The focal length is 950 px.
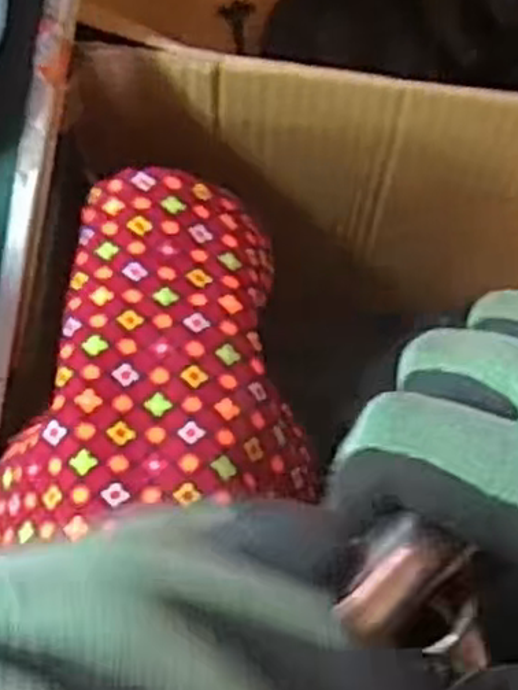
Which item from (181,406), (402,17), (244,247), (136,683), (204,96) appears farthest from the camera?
(402,17)

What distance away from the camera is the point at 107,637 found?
133 millimetres

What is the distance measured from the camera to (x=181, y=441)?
30.3cm

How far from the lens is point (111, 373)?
31.8cm

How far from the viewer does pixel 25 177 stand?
410mm

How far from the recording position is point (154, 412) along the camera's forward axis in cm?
31.1

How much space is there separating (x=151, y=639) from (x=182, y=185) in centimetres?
25.5

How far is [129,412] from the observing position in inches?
12.21

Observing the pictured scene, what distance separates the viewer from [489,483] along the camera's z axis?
0.182 metres

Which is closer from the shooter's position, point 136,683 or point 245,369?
point 136,683

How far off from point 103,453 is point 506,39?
55.6 cm

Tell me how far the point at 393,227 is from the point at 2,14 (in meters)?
0.233

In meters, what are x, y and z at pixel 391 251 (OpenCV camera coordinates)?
(0.075, -0.053, 0.548)

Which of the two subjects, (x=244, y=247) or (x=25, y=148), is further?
(x=25, y=148)

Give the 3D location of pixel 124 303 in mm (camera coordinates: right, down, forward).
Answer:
(-48, -14, 335)

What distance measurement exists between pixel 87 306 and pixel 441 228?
0.247 m

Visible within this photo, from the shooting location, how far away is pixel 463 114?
17.29 inches

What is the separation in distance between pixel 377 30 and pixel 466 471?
2.060 feet

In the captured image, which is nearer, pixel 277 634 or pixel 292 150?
pixel 277 634

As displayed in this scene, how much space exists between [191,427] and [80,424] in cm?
3.7

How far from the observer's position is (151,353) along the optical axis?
322 millimetres

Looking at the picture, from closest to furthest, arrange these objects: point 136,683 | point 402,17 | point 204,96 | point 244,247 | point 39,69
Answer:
point 136,683 < point 244,247 < point 39,69 < point 204,96 < point 402,17

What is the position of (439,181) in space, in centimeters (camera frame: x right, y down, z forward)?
(8.9, -8.1, 48.2)
